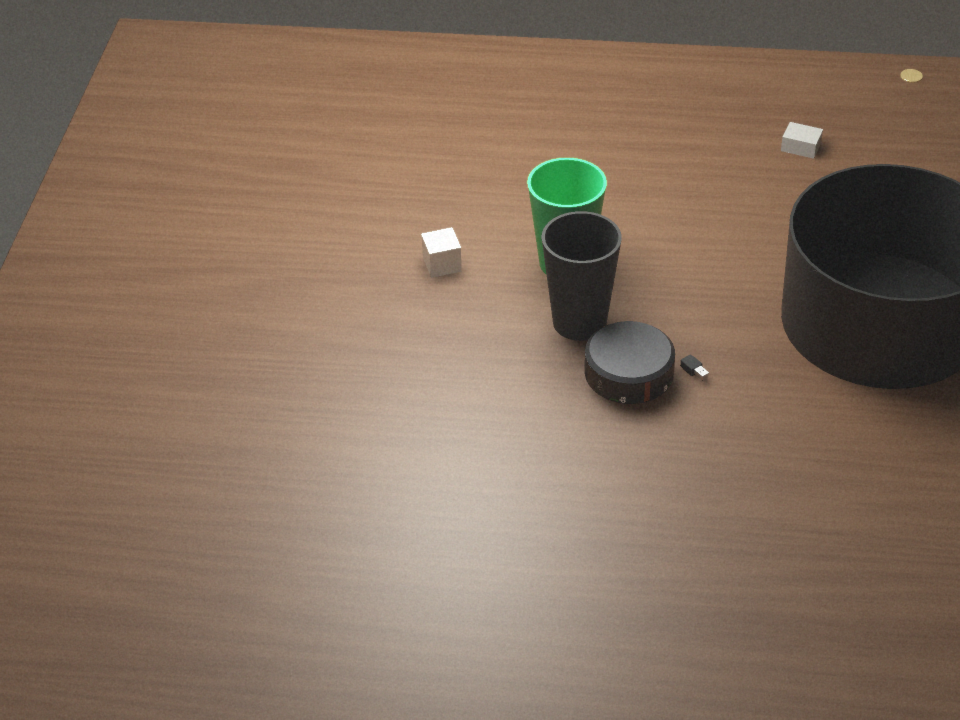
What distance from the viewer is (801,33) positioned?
3.709m

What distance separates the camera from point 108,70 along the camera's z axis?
2072mm

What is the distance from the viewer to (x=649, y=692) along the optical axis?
1.423 m

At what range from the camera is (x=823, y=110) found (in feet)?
6.504

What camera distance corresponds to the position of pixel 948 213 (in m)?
1.728

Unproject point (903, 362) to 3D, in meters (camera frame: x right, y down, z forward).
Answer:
(0.394, 0.002, 1.638)

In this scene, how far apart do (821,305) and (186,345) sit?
61.4 centimetres

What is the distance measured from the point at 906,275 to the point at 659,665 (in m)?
0.549

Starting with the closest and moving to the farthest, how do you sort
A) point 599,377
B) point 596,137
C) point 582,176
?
1. point 599,377
2. point 582,176
3. point 596,137

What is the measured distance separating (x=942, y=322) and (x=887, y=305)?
59 millimetres

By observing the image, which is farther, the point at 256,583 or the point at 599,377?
the point at 599,377

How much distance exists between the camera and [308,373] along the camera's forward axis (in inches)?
66.82

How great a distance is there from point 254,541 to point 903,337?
61.7 cm

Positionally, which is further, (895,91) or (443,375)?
(895,91)

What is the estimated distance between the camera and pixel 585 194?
1774 mm

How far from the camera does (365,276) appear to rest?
179.7 cm

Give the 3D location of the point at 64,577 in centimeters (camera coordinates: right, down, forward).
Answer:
(-35.9, 18.8, 152.3)
